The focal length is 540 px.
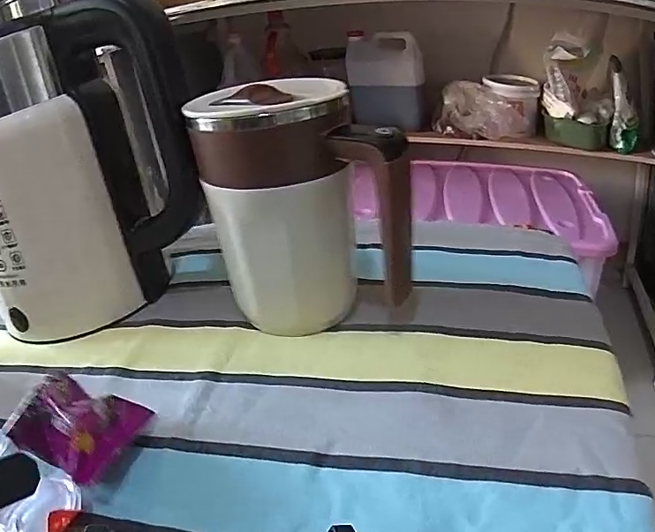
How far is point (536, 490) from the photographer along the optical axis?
0.673 feet

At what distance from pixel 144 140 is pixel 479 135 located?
90.2 cm

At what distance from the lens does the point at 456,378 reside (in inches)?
10.73

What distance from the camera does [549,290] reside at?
343 mm

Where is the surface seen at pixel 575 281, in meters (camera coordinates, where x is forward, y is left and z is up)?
(0.354, -0.174, -0.001)

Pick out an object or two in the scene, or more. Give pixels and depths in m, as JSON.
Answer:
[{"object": "table", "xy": [395, 503], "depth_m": 0.205}]

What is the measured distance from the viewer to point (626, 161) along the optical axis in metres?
1.050

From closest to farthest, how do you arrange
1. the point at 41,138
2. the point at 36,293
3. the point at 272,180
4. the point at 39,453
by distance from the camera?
1. the point at 39,453
2. the point at 272,180
3. the point at 41,138
4. the point at 36,293

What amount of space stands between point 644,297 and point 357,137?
1.156 m

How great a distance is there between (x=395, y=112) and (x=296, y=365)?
0.964 m

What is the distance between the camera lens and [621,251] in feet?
4.200

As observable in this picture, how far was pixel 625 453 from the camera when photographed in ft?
0.717

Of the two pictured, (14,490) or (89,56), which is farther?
(89,56)

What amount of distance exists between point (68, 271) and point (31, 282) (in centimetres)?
2.7

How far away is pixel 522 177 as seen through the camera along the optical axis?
1.082 m

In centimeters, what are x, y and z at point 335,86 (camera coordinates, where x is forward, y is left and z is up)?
(28.6, -0.7, 9.9)

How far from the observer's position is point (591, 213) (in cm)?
92.3

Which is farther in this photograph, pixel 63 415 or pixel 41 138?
pixel 41 138
